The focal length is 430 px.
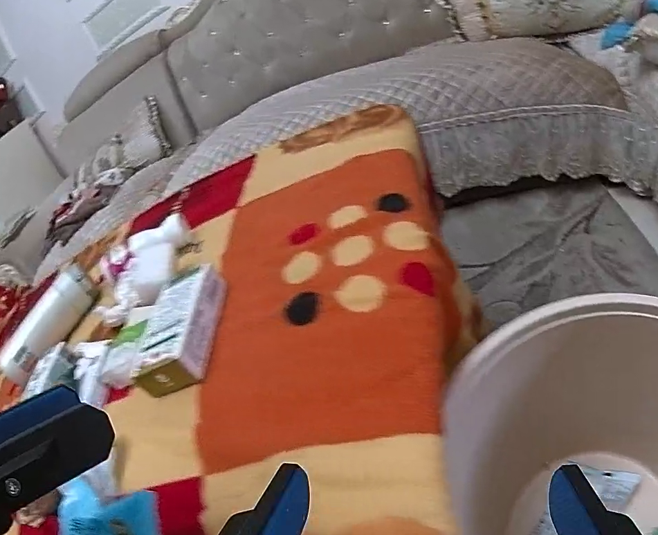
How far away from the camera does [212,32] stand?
147.5 centimetres

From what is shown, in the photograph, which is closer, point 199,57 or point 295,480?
point 295,480

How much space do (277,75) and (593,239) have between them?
1238 mm

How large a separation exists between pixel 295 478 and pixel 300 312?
17.9 centimetres

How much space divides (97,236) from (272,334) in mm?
1321

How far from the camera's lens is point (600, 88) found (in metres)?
0.85

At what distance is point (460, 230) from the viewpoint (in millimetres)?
1063

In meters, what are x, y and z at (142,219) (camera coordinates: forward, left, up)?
(0.674, 0.315, 0.094)

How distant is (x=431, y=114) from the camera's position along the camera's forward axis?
987 mm

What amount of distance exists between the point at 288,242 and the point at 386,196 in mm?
89

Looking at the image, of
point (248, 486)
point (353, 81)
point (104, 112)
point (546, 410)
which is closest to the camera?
point (248, 486)

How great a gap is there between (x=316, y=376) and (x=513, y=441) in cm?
22.2

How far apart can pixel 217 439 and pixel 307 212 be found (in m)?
0.22

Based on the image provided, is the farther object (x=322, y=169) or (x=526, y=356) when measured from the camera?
(x=322, y=169)

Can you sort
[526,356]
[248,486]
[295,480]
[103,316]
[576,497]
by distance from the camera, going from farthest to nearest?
[103,316]
[526,356]
[248,486]
[295,480]
[576,497]

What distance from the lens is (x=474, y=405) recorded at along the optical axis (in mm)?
270

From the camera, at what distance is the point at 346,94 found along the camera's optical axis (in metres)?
1.11

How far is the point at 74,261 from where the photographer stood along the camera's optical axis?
2.478ft

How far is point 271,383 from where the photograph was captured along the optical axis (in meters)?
0.24

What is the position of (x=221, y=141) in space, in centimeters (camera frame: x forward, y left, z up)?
(126.1, 34.0, 39.6)

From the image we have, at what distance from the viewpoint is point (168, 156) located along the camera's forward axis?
5.737 ft

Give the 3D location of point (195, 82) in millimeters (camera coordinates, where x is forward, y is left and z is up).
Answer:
(1624, 585, 789)
